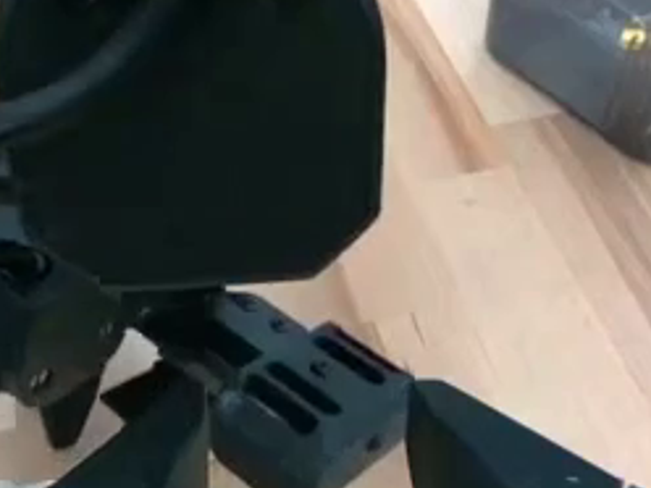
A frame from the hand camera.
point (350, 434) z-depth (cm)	20.4
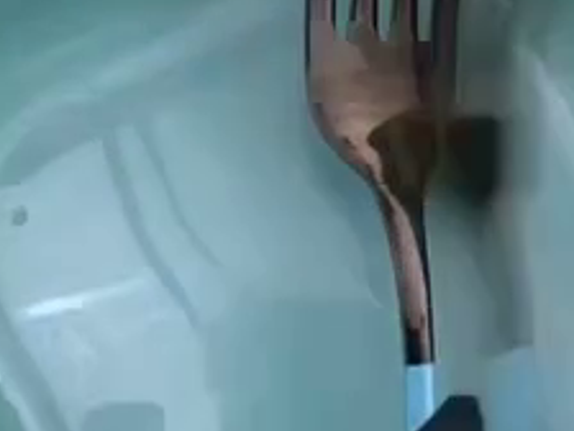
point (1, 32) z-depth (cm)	14.0
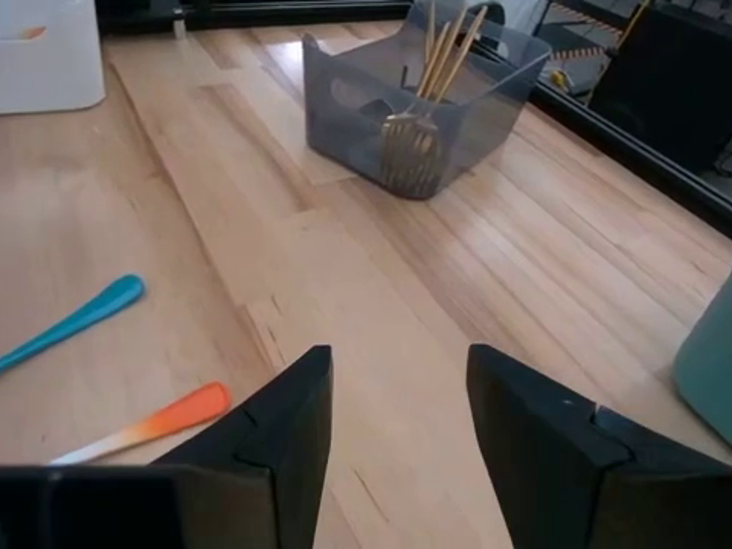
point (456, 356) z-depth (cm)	27.5
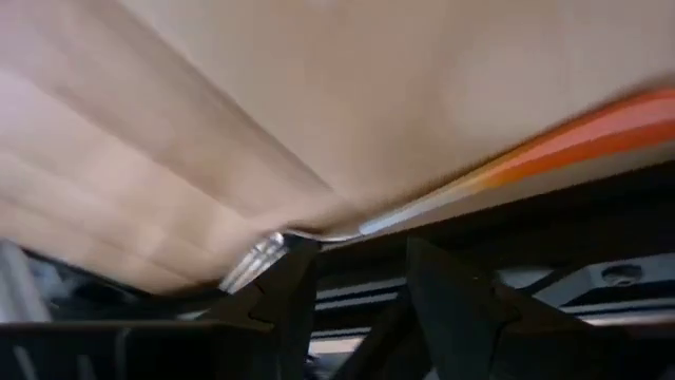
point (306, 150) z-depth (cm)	10.1
